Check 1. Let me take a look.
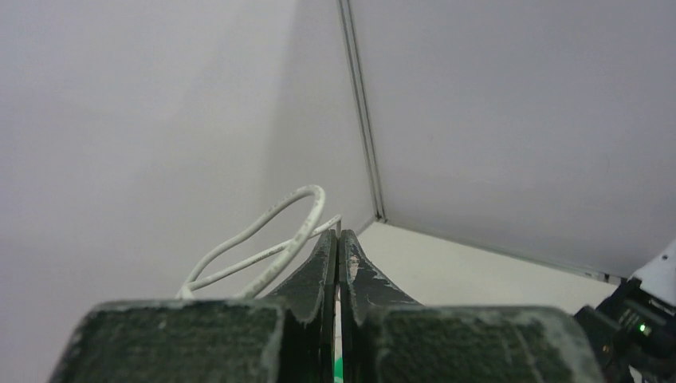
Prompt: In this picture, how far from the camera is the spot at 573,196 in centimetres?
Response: The camera is 78.5 cm from the spot at 573,196.

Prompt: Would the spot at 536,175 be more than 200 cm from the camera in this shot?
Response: no

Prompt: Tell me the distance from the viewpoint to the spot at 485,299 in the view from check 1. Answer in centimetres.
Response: About 77.1 cm.

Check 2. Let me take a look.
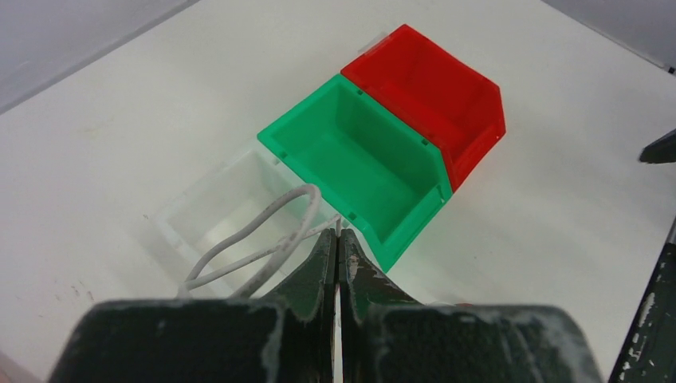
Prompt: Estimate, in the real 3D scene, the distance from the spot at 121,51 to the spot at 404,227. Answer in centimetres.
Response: roughly 44.3 cm

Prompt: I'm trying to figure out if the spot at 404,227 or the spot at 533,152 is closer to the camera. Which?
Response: The spot at 404,227 is closer.

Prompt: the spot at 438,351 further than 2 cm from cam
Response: yes

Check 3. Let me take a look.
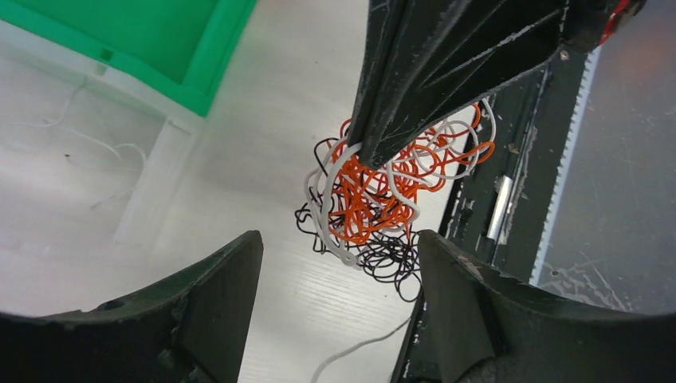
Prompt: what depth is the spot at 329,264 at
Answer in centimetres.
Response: Approximately 32.2 cm.

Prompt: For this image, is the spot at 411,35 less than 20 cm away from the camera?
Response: yes

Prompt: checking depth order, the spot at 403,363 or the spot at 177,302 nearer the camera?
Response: It's the spot at 177,302.

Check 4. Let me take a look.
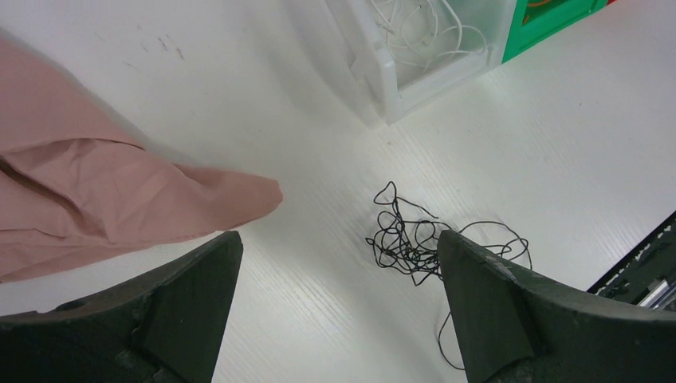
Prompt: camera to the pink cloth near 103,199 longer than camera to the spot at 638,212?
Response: no

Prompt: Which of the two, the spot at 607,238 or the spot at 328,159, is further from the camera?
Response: The spot at 607,238 sits farther back.

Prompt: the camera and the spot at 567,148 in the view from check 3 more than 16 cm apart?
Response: yes

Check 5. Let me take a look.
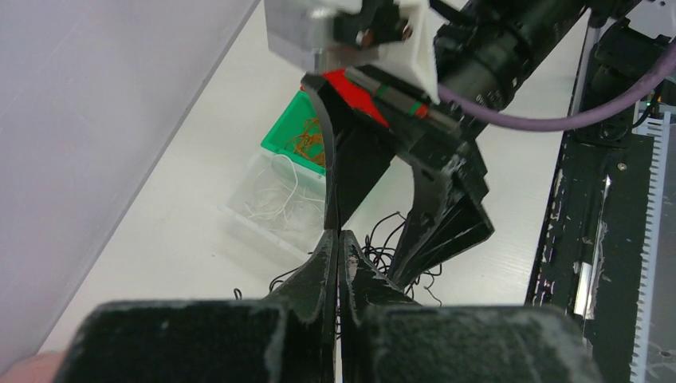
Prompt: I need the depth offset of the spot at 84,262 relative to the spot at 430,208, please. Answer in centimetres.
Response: It's 46.5 cm farther away.

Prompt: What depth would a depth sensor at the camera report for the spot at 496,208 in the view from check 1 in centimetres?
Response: I'd estimate 92.4 cm.

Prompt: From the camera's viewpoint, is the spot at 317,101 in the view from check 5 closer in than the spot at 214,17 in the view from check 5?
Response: yes

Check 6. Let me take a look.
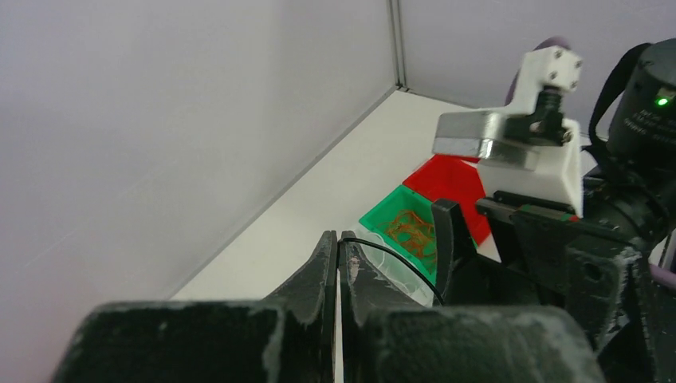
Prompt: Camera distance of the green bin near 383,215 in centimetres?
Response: Roughly 66.9 cm from the viewpoint.

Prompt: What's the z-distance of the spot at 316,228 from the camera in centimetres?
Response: I'd estimate 75.5 cm.

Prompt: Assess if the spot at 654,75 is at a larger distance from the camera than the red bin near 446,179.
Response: no

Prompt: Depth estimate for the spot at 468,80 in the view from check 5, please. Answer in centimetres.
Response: 18.2 cm.

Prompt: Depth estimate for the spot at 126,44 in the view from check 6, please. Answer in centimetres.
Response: 52.3 cm.

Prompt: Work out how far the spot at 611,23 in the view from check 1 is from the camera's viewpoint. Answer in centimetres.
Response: Roughly 60.4 cm.

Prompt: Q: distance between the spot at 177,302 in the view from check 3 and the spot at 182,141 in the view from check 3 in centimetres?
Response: Roughly 21.1 cm.

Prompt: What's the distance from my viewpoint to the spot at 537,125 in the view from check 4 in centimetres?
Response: I'd say 35.6 cm.

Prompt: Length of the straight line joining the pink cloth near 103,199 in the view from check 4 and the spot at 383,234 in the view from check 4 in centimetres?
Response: About 23.5 cm.

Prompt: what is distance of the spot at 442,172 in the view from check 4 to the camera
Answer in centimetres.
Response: I'd say 34.3 cm.

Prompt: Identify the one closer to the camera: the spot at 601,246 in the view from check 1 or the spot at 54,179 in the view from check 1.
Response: Should be the spot at 54,179 in the view from check 1.

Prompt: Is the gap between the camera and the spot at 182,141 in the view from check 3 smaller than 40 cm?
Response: yes

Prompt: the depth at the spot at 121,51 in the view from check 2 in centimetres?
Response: Depth: 46.3 cm.

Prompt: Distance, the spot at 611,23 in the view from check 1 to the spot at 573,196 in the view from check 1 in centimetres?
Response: Roughly 36.2 cm in a straight line.

